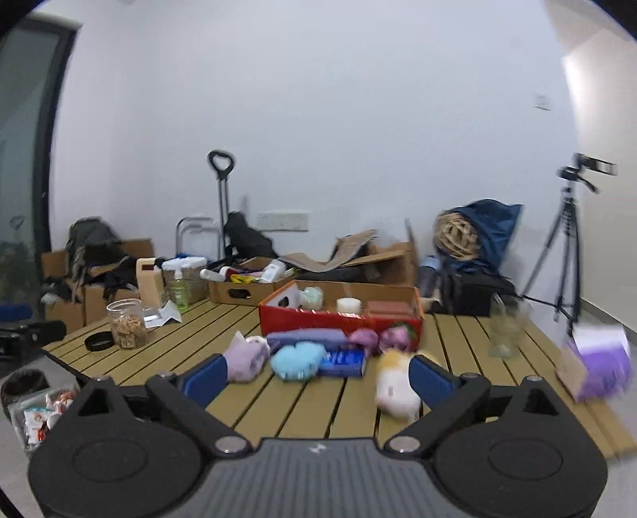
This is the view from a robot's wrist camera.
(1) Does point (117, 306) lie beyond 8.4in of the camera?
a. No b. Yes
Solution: b
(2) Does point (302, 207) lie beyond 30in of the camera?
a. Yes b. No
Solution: a
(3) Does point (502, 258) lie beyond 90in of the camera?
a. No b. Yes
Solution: a
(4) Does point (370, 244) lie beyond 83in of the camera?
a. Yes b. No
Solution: b
